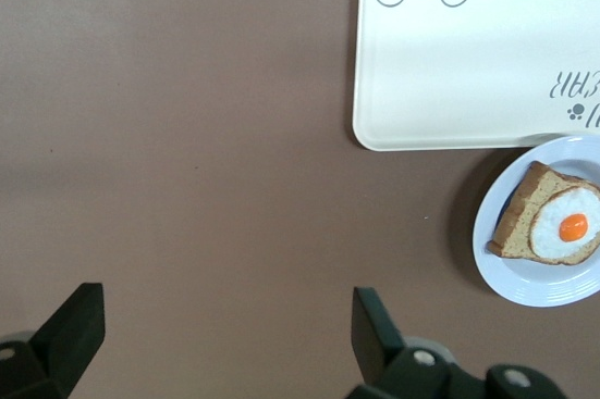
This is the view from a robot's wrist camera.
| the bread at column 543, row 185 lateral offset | Right by 32 cm. |
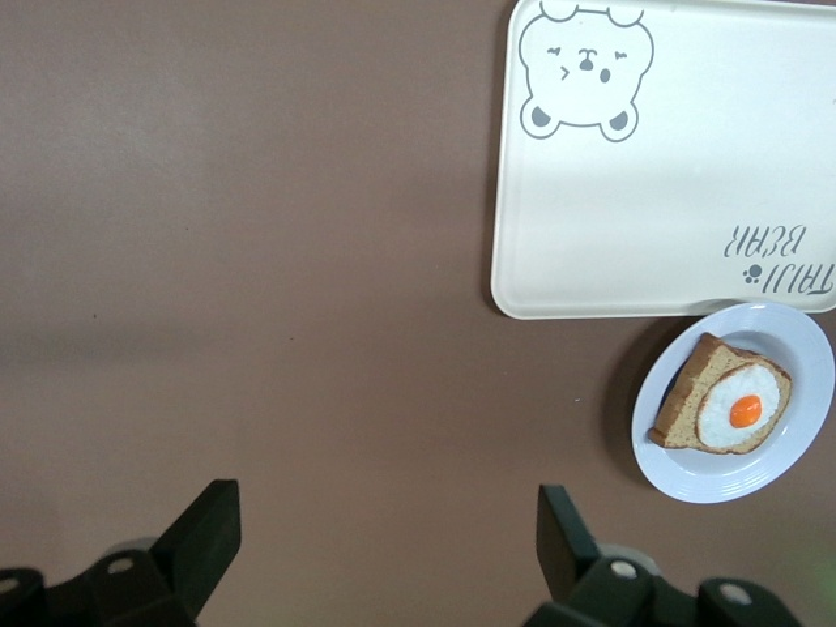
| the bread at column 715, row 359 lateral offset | Right by 28 cm. |
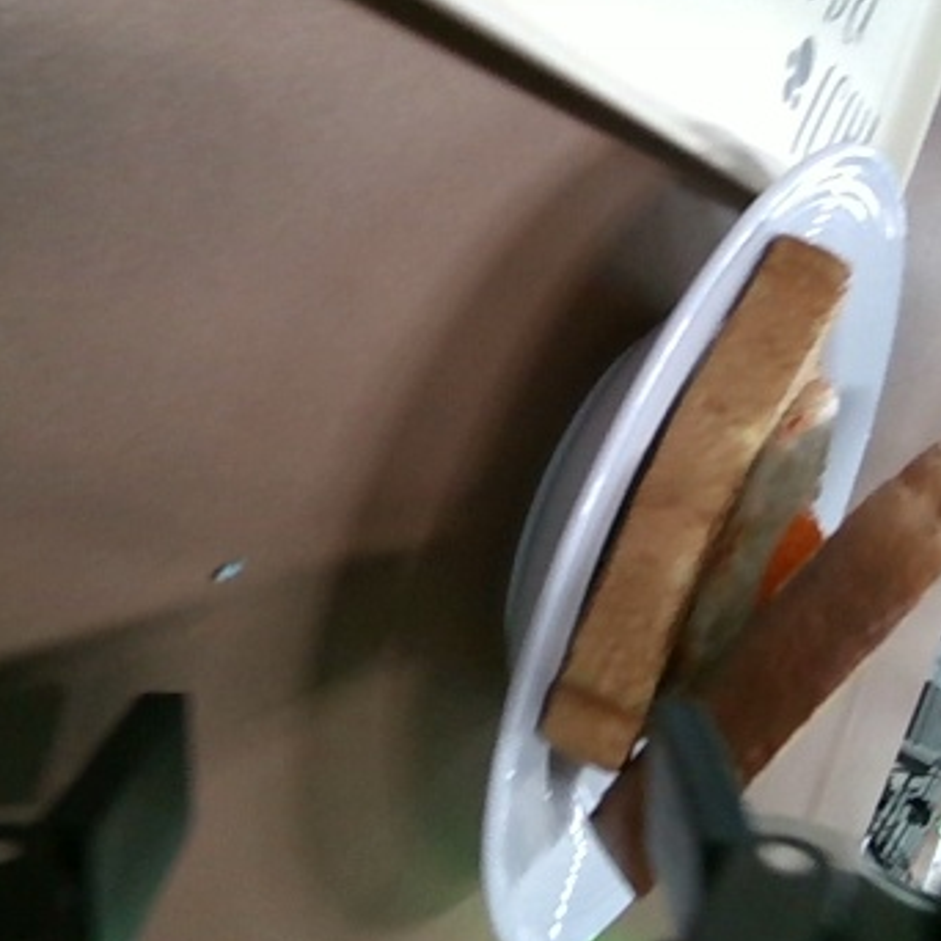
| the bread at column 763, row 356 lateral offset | Right by 7 cm. |
